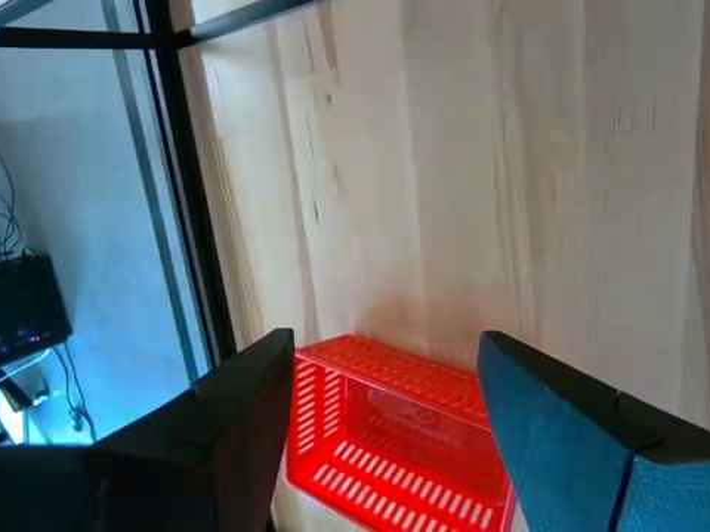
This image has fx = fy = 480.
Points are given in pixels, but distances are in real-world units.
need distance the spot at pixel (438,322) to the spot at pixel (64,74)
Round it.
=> 148 centimetres.
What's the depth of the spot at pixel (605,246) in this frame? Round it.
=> 24 centimetres.
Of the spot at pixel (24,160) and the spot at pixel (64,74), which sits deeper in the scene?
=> The spot at pixel (24,160).
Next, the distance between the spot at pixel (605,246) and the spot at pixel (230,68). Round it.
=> 26 centimetres.
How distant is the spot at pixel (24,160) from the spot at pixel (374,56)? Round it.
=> 175 centimetres.
